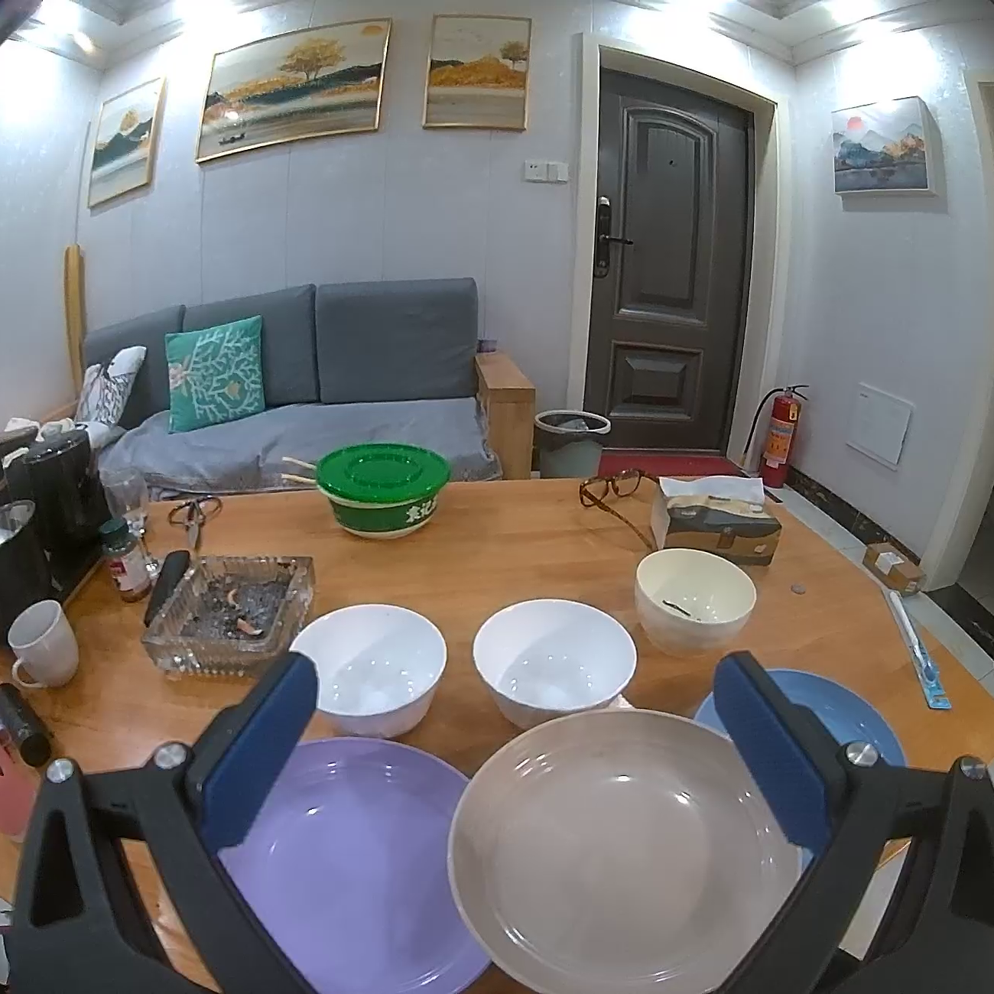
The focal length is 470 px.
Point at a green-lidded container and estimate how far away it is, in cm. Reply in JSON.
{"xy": [380, 488], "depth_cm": 54.5}
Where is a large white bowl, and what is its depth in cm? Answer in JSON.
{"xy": [380, 657], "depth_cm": 36.5}
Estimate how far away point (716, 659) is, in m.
0.402
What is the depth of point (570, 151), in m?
1.419
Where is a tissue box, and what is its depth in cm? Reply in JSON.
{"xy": [719, 515], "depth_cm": 53.7}
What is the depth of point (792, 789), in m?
0.067
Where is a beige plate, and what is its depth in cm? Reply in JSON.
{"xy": [622, 854], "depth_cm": 21.4}
